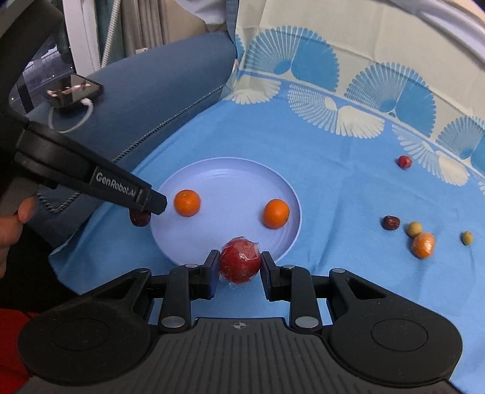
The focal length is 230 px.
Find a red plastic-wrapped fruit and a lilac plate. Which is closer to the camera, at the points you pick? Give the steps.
Red plastic-wrapped fruit: at (239, 263), depth ~ 12.7 cm
Lilac plate: at (235, 189), depth ~ 33.5 cm
Comparison: 12.7 < 33.5
Closer to the camera: red plastic-wrapped fruit
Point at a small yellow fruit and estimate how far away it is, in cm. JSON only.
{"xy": [415, 227], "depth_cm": 27.6}
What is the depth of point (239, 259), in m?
0.128
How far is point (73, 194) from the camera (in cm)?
25.6
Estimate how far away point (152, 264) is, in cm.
25.9
